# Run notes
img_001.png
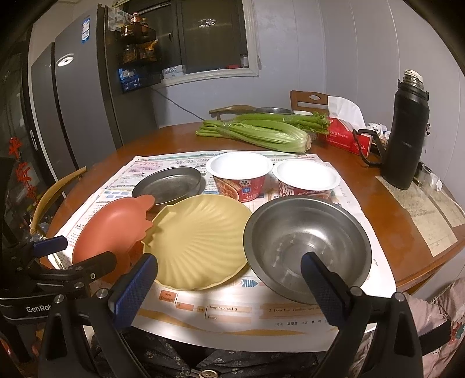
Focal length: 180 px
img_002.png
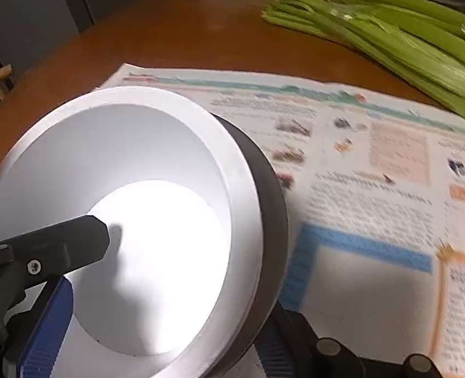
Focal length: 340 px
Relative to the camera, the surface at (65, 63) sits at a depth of 49.1 centimeters.
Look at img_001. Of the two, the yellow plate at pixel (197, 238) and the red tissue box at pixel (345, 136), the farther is the red tissue box.
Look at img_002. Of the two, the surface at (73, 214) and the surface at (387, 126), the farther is the surface at (387, 126).
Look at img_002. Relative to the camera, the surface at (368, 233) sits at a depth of 23.5 centimeters.
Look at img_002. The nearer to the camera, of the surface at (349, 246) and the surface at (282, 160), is the surface at (349, 246).
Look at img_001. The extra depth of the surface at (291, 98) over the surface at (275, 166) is 82.5 centimeters.
